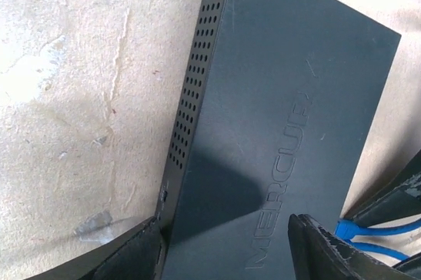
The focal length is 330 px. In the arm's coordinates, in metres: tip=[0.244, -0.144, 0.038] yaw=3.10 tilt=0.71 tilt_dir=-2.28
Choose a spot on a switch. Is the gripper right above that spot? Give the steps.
Switch: at (270, 132)
Going straight down, the gripper lands at: (225, 216)
Offset right in the picture ≈ 0.022 m
Offset up in the picture ≈ 0.037 m
Picture right, in the arm's axes = (cos(yaw), sin(yaw)) = (cos(3.10), sin(3.10)) = (-0.999, 0.042)
Picture up, in the arm's axes = (-sin(yaw), cos(yaw)) = (-0.042, -0.999)
Move = offset right × picture right + offset up × picture up = 0.022 × (-0.999, 0.042) + 0.037 × (-0.042, -0.999) = (-0.024, -0.036) m
Target = tip + move = (0.244, -0.144) + (-0.024, -0.036) = (0.220, -0.180) m
Length of the move = √((-0.024)² + (-0.036)²) = 0.043 m
Lined up (within 0.02 m)? 0.043 ≥ 0.02, so no
